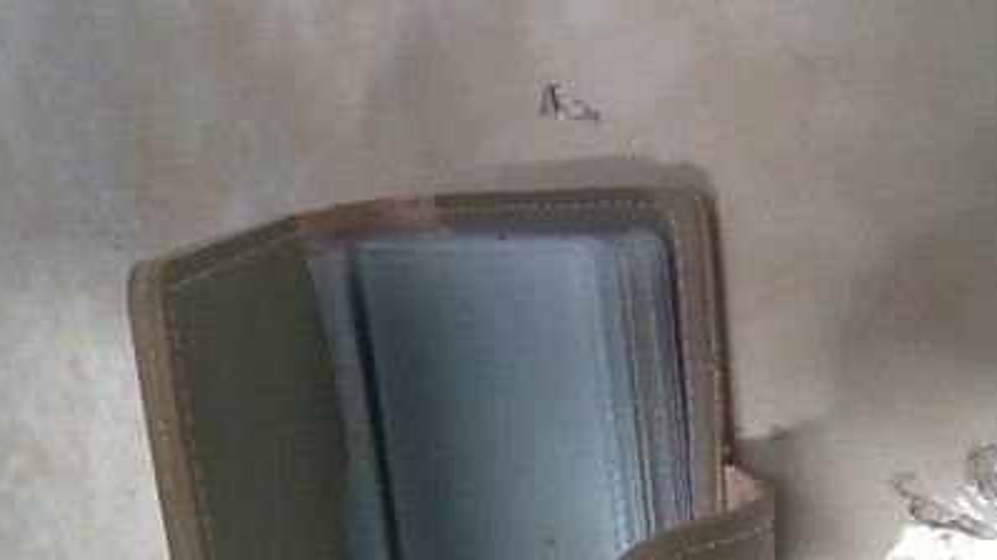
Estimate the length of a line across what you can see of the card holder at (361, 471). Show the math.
Actual span ≈ 8.8 cm
Edges: (160, 498), (723, 382)
Span in the image = sqrt((723 - 160)^2 + (498 - 382)^2) = 575 px
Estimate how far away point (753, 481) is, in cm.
13.9
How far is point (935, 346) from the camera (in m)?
0.12
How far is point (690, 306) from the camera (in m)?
0.14
